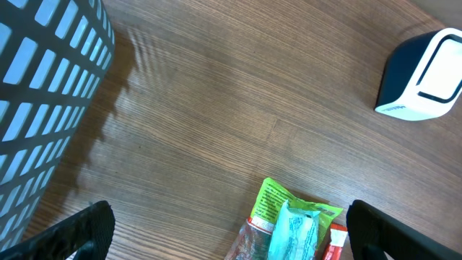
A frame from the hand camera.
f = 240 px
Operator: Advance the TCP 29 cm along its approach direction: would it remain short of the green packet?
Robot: No.
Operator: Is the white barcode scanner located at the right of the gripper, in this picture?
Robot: Yes.
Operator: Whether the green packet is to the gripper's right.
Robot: Yes.
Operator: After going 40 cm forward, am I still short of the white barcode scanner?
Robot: No.
